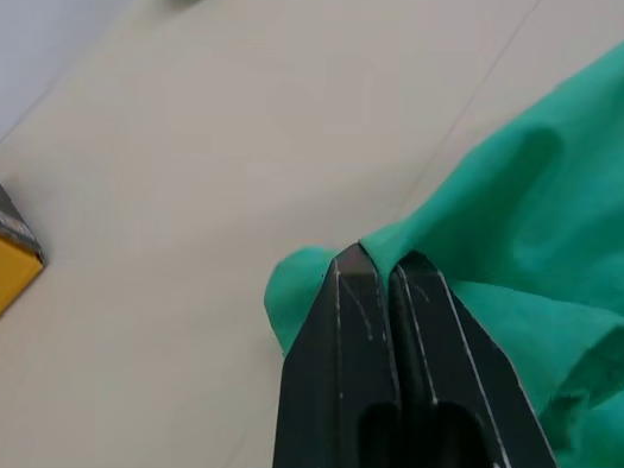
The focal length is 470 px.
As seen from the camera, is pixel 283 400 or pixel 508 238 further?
pixel 508 238

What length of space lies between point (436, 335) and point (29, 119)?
0.513 m

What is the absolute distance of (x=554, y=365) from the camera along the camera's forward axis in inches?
3.25

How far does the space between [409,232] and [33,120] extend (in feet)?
1.621

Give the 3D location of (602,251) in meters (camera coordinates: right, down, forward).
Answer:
(0.068, 0.004, 0.107)

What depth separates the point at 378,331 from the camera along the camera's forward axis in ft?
0.212

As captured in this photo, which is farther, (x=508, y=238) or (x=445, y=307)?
(x=508, y=238)

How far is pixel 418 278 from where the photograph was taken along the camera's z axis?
7.4 centimetres

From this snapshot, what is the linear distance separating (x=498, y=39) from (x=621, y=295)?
181mm

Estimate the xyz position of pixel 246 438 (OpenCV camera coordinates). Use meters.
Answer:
(-0.027, 0.084, 0.193)

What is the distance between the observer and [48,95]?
1.518ft

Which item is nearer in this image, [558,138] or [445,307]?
[445,307]

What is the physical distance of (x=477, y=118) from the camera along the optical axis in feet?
0.723

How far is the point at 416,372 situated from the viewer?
0.061 meters

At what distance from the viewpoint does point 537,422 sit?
2.23 inches

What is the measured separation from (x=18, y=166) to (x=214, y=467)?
36.5cm

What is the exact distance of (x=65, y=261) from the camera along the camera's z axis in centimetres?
31.5

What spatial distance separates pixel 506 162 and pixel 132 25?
1.563 ft

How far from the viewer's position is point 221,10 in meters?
0.396

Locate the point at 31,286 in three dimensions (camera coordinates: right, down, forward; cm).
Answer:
(-19.1, 3.6, 31.9)
